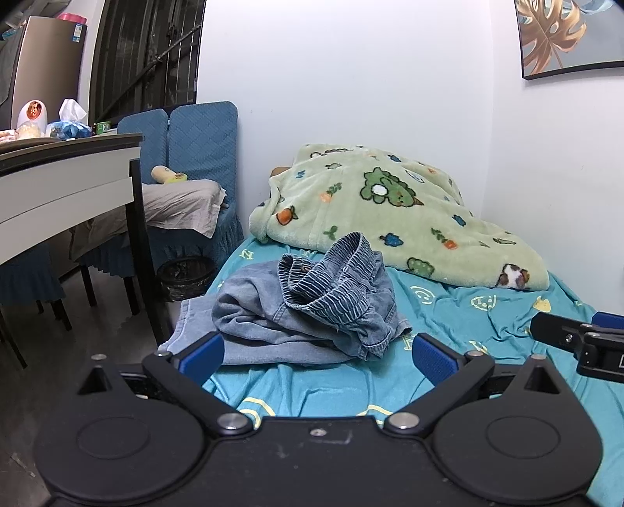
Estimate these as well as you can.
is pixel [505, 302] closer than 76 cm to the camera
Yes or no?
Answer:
yes
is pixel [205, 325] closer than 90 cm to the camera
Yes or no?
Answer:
yes
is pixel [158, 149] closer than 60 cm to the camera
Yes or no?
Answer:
no
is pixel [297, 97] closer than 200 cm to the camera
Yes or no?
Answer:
yes
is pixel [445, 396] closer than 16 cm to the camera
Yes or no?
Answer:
yes
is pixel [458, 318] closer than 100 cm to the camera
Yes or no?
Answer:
yes
